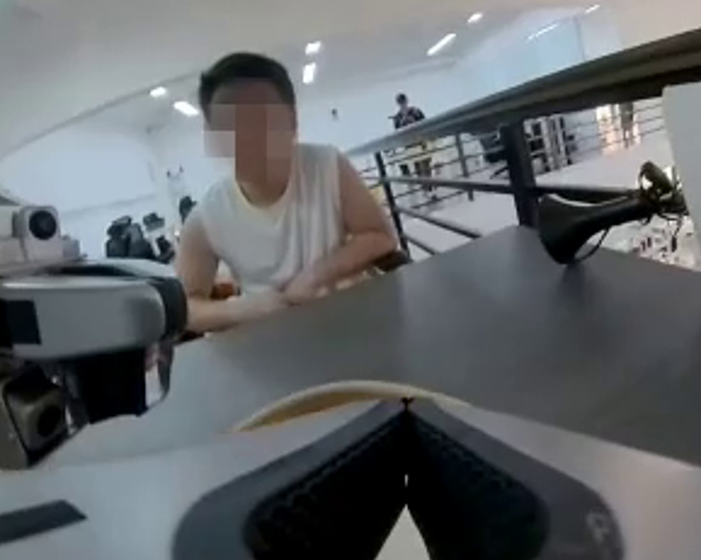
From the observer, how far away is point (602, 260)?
1.361 ft

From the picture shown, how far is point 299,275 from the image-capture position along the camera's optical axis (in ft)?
2.885

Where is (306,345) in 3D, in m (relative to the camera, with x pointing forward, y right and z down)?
(0.516, -0.061, 0.091)

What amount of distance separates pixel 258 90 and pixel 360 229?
0.386 meters

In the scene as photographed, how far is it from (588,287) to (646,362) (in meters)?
0.153

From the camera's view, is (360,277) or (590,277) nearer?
(590,277)

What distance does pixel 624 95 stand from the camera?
0.352m

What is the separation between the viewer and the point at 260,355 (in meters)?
0.533

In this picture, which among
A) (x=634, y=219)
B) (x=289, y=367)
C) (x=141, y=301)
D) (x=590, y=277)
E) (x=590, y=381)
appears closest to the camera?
(x=141, y=301)

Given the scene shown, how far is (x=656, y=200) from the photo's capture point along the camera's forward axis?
11.96 inches

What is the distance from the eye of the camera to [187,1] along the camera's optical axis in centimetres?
288.7

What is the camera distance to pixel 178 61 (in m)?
3.228

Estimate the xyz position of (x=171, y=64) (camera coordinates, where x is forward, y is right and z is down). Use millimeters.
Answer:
(3232, -1895, -2109)

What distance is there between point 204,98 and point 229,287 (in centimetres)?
46.5

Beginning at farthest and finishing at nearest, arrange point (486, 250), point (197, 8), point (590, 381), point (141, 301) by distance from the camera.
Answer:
point (197, 8) > point (486, 250) > point (590, 381) > point (141, 301)

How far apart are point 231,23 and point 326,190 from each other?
341.5 cm

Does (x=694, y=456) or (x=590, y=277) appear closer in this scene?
(x=694, y=456)

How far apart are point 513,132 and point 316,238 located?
508 mm

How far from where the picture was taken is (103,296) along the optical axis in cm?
14.5

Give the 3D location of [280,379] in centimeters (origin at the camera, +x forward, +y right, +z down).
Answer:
(45.4, -8.7, 12.3)

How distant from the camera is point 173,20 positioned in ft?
9.763

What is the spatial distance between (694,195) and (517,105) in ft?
1.418
